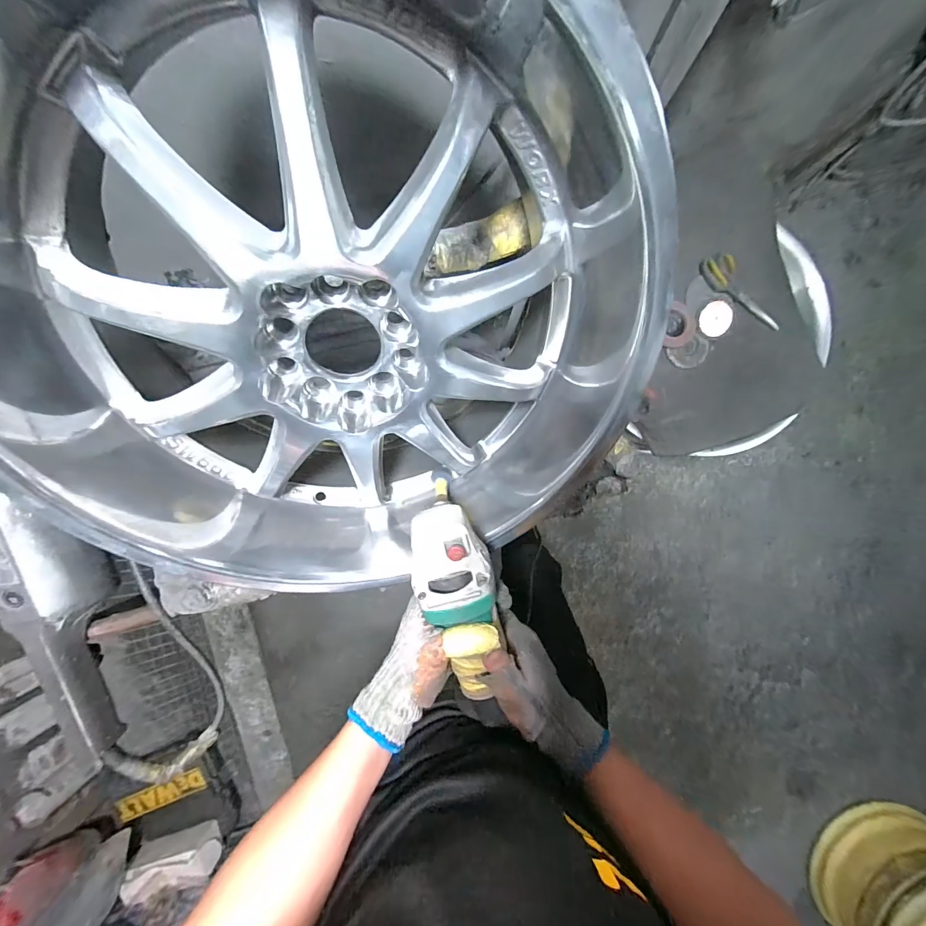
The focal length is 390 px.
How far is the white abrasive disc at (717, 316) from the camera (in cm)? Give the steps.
Edges: (715, 300), (715, 338)
Real size parallel to the image plane ≈ 7.7 cm
Apparent size = 338 − 300 = 38 px
Depth = focal length × real size ÷ apparent size = 390 × 7.7 ÷ 38 = 79.0 cm
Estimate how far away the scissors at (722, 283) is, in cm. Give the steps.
Edges: (724, 254), (775, 331)
Real size parallel to the image plane ≈ 18.5 cm
Apparent size = √((775 − 724)² + (331 − 254)²) = 92 px
Depth = focal length × real size ÷ apparent size = 390 × 18.5 ÷ 92 = 78.4 cm
